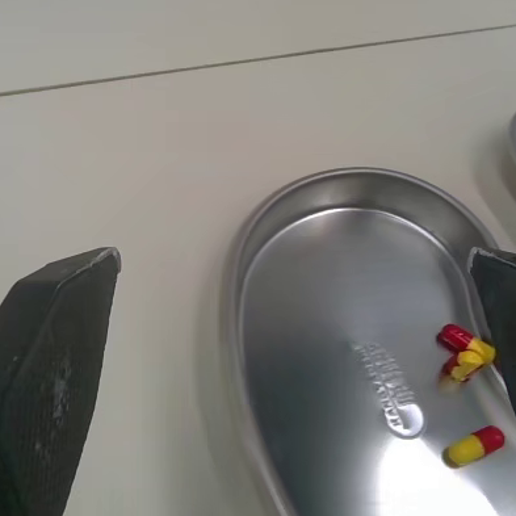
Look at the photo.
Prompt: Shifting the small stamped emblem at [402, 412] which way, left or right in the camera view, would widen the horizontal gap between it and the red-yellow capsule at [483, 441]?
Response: left

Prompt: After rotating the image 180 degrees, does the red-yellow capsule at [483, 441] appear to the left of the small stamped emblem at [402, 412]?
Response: yes

